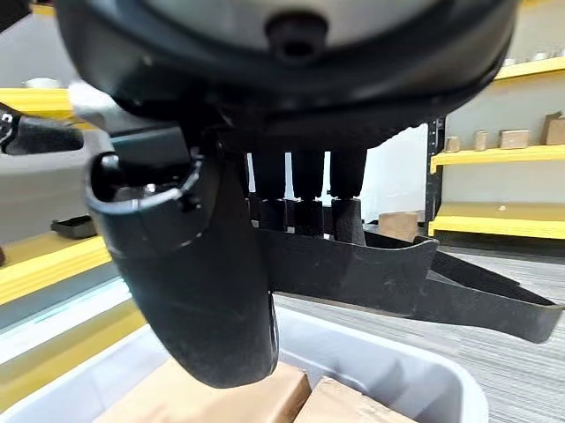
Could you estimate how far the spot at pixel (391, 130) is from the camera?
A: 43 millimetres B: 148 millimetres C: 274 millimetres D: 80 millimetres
D
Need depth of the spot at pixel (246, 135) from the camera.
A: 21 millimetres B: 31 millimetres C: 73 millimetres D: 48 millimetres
C
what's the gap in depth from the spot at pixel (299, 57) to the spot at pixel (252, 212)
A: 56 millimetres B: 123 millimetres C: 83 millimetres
C
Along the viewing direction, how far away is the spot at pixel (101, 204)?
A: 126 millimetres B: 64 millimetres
B
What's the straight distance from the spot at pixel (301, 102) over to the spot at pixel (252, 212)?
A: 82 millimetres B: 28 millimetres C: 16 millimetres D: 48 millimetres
A
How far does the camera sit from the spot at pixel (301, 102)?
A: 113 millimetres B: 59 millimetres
B
